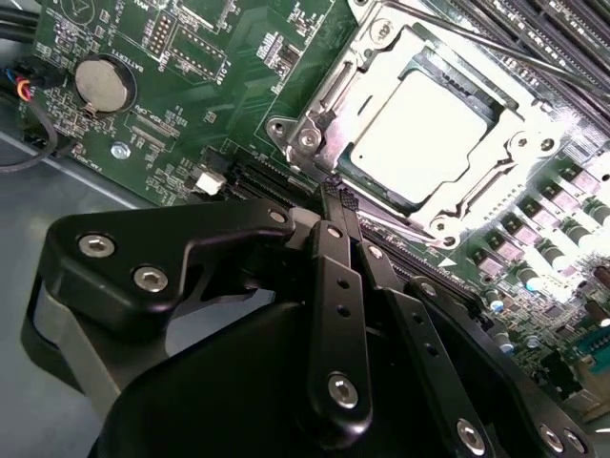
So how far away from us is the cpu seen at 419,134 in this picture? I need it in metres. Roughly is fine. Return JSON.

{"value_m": 0.15}

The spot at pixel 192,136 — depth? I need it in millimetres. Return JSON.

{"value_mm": 159}

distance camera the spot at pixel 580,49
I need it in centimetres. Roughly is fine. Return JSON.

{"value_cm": 13}

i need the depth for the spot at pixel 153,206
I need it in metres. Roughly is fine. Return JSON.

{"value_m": 0.18}

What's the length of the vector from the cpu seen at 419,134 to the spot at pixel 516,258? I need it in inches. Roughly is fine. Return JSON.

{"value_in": 3}

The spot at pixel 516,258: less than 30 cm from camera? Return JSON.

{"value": true}

